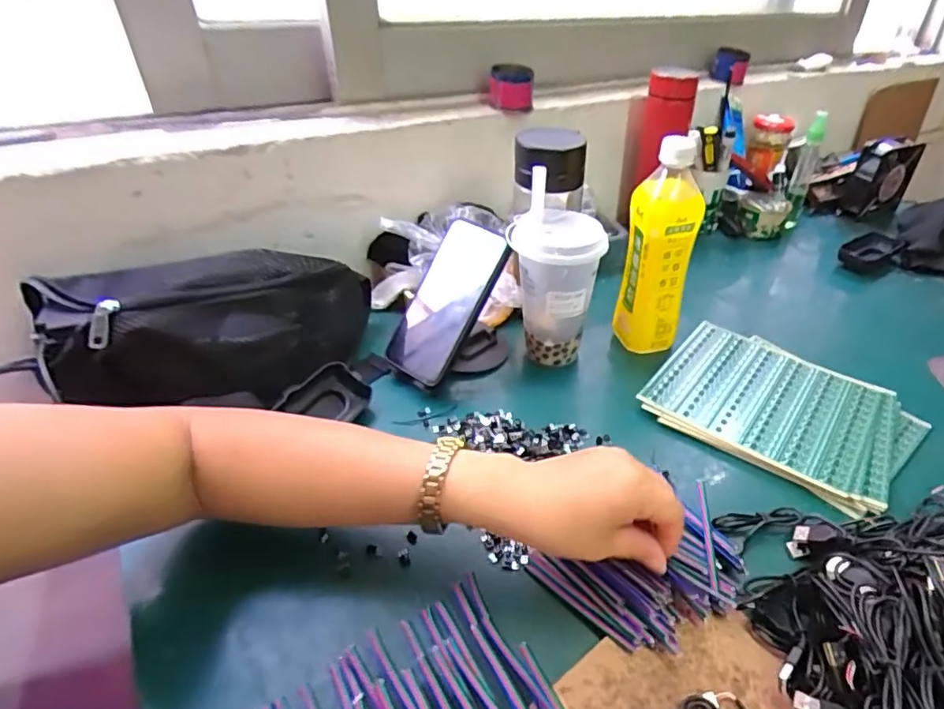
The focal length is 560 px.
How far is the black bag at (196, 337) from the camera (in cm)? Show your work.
Opposite edges: (31, 322), (368, 322)
Real span ≈ 30.4 cm
Span in the image = 368 - 31 = 337 px
Depth = focal length * real span / span in the image = 560 * 30.4 / 337 = 50.5 cm
